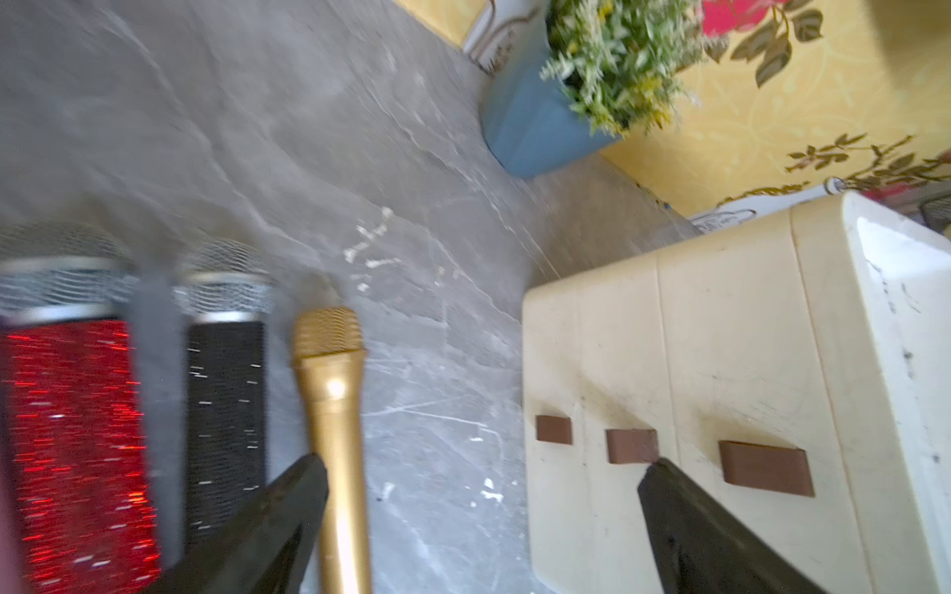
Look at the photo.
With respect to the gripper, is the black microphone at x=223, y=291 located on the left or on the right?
left
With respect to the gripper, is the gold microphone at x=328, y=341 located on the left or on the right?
left
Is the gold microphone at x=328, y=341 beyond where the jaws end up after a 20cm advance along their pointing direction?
no
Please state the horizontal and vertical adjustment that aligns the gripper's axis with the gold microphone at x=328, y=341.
left 96mm, then down 37mm
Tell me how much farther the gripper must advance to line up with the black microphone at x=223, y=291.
101mm
